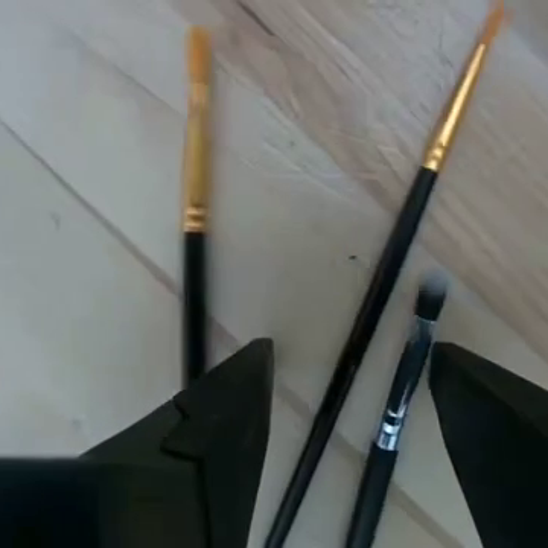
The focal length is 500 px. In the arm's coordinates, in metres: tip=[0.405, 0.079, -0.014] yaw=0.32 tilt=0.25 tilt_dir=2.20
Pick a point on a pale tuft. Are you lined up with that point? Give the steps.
Pale tuft: at (433, 285)
Spot straight below the gripper: (356, 360)
Error right in the image ≈ 0.016 m
Error up in the image ≈ 0.017 m
Image right, in the arm's axes = (cos(yaw), sin(yaw)) = (cos(0.32), sin(0.32)) = (0.949, 0.315)
Image up, in the arm's axes = (-sin(yaw), cos(yaw)) = (-0.315, 0.949)
Move = error right × image right + error up × image up = 0.016 × (0.949, 0.315) + 0.017 × (-0.315, 0.949) = (0.010, 0.021) m
Goal = tip + move = (0.405, 0.079) + (0.010, 0.021) = (0.415, 0.100) m
Distance to move = √(0.010² + 0.021²) = 0.023 m
Lined up (within 0.02 m)? 0.023 ≥ 0.02, so no
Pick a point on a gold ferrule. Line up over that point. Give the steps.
Gold ferrule: at (454, 113)
Spot straight below the gripper: (356, 360)
Error right in the image ≈ 0.020 m
Error up in the image ≈ 0.053 m
Image right, in the arm's axes = (cos(yaw), sin(yaw)) = (cos(0.32), sin(0.32)) = (0.949, 0.315)
Image up, in the arm's axes = (-sin(yaw), cos(yaw)) = (-0.315, 0.949)
Move = error right × image right + error up × image up = 0.020 × (0.949, 0.315) + 0.053 × (-0.315, 0.949) = (0.002, 0.057) m
Goal = tip + move = (0.405, 0.079) + (0.002, 0.057) = (0.407, 0.136) m
Distance to move = √(0.002² + 0.057²) = 0.057 m
Already lined up (within 0.02 m)? 0.057 ≥ 0.02, so no
